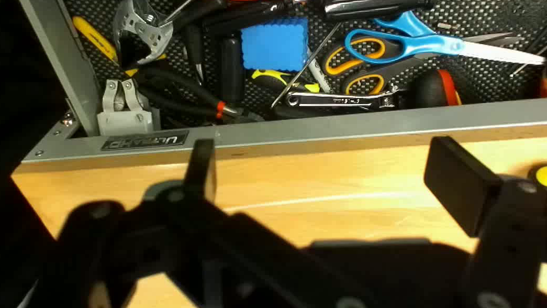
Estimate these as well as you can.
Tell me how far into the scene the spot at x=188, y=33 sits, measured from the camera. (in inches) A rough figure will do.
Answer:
Around 16 in
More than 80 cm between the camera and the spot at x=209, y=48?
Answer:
No
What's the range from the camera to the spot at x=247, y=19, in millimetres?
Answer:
Around 380 mm
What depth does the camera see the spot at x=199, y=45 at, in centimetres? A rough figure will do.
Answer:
Around 41 cm
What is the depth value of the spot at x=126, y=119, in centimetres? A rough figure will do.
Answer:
Around 45 cm
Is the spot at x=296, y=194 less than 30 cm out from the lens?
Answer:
No
